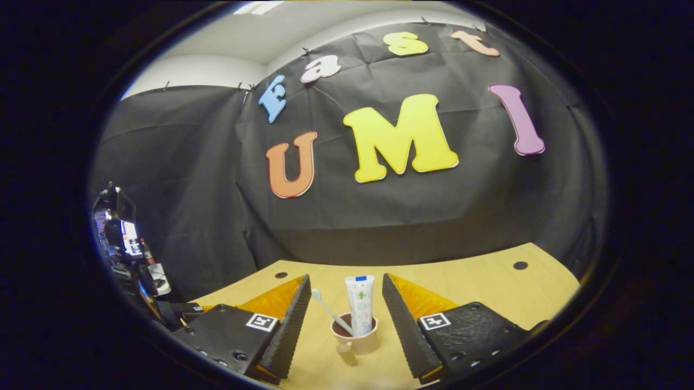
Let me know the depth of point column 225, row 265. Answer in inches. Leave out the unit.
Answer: 28.6
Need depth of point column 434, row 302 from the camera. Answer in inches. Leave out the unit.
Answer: 3.4
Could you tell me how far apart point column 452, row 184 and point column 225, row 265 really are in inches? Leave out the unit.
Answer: 45.6
